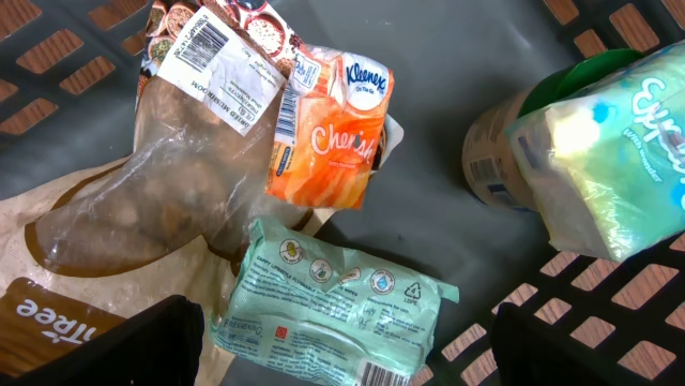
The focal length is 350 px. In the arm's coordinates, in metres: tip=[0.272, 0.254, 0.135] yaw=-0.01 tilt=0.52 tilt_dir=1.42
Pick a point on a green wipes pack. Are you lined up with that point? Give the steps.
Green wipes pack: pixel (329, 320)
Where the gripper would land: (328, 268)
Offset right in the picture ~ 0.000 m
Offset up in the picture ~ -0.026 m
Picture right, in the arm's axes = (cos(yaw), sin(yaw)) = (cos(-0.01), sin(-0.01)) = (1.000, -0.010)
Picture up, in the arm's axes = (-sin(yaw), cos(yaw)) = (0.010, 1.000)
Move = offset right * picture right + offset up * picture up = 0.000 * (1.000, -0.010) + (-0.026) * (0.010, 1.000) = (0.000, -0.026) m
New position = tip + move = (0.272, 0.254) + (0.000, -0.026) = (0.272, 0.228) m
Length of the move = sqrt(0.000**2 + (-0.026)**2) = 0.026 m
Lined up (within 0.02 m)? 0.026 >= 0.02, so no
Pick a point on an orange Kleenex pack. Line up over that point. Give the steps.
Orange Kleenex pack: pixel (338, 90)
Where the gripper would land: (328, 268)
Offset right in the picture ~ 0.002 m
Offset up in the picture ~ 0.083 m
Picture right, in the arm's axes = (cos(yaw), sin(yaw)) = (cos(-0.01), sin(-0.01)) = (1.000, -0.010)
Picture up, in the arm's axes = (-sin(yaw), cos(yaw)) = (0.010, 1.000)
Move = offset right * picture right + offset up * picture up = 0.002 * (1.000, -0.010) + 0.083 * (0.010, 1.000) = (0.003, 0.083) m
New position = tip + move = (0.272, 0.254) + (0.003, 0.083) = (0.275, 0.337) m
Length of the move = sqrt(0.003**2 + 0.083**2) = 0.083 m
Lined up before the move (within 0.02 m)? 0.083 >= 0.02, so no
